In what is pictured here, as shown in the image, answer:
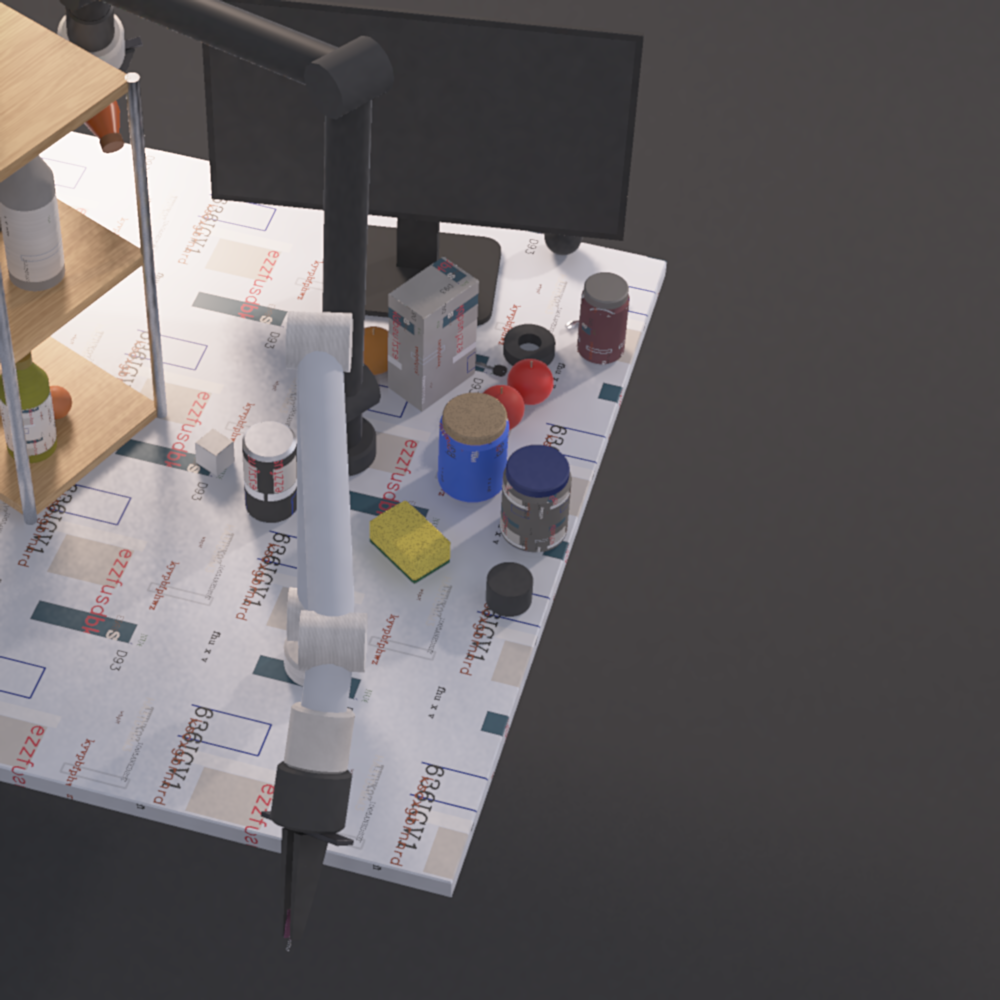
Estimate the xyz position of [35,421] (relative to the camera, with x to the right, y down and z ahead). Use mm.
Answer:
(-569, -96, 3178)

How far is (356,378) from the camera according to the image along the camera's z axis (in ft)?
10.343

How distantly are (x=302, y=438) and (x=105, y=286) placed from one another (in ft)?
1.493

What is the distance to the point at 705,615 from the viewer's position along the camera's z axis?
3942 mm

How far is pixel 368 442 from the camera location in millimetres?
3249

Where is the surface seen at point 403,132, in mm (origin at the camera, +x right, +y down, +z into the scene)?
(-123, -468, 3307)

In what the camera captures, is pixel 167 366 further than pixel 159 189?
No

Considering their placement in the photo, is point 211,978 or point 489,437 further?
point 211,978

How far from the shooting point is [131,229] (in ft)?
11.616

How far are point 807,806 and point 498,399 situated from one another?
2.758ft

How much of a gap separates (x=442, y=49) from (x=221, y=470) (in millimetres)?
590

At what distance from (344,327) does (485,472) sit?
1.570 ft

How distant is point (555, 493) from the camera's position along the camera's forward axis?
311.1cm

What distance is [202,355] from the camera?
3387 mm

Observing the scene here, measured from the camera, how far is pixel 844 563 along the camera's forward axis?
4.022 metres

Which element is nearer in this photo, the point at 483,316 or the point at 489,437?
the point at 489,437

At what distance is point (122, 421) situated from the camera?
3.283 m
